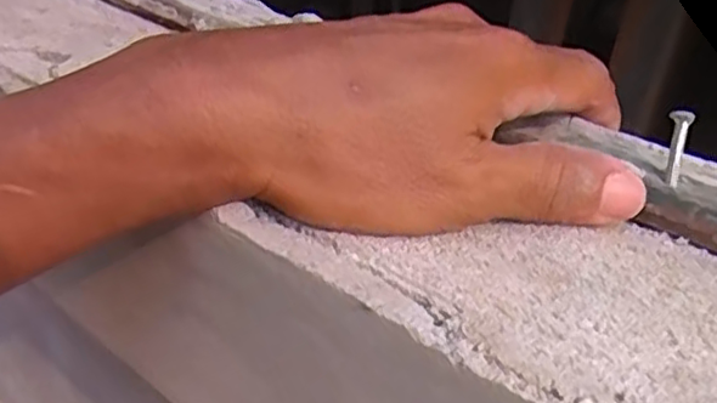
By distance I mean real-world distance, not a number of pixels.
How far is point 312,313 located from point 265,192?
34 mm

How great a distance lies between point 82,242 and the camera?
0.187m

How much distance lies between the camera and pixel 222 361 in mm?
225

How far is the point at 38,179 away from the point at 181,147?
35 millimetres

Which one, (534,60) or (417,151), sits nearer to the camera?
(417,151)

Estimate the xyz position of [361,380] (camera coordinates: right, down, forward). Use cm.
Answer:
(0.1, 4.5, 18.0)

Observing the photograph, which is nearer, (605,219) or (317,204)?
(317,204)

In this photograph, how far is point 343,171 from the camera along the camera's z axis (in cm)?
18.3

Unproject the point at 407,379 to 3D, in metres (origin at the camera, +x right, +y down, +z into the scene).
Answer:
(0.011, 0.041, 0.168)

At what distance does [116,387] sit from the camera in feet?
1.071

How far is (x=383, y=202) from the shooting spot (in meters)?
0.186

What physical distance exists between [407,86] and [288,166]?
3.7cm

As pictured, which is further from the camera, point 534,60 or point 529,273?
point 534,60

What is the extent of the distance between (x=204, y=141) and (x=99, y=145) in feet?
0.083

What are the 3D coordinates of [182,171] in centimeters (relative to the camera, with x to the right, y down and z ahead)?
(-4.3, -0.7, 17.9)

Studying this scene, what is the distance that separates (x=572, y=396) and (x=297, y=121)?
0.299 ft

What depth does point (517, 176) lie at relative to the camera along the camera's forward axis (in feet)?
0.631

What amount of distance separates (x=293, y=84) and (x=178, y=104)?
0.096 ft

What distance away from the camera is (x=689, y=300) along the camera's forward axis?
7.36 inches

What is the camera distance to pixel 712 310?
0.184 m

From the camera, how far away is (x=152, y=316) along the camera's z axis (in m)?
0.244
